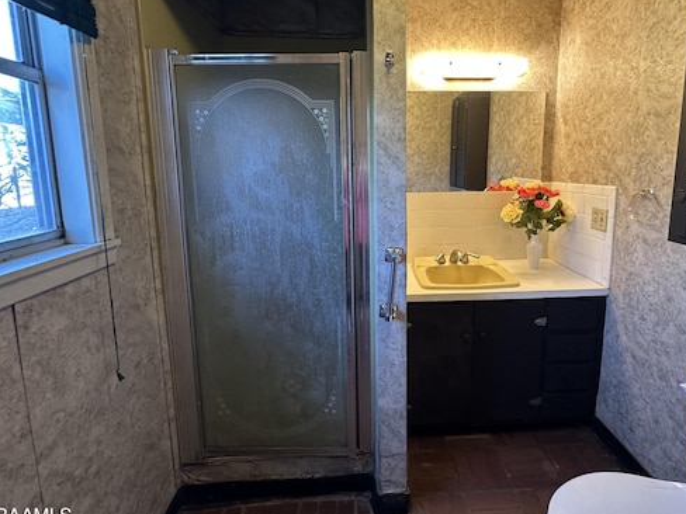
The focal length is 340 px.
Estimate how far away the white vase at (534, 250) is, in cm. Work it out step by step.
Edge pixels: (534, 234), (534, 269)
Real span ≈ 20.8 cm
Apparent span = 269 - 234 = 35 px
Distance = focal length * real span / apparent span = 340 * 20.8 / 35 = 202.1 cm
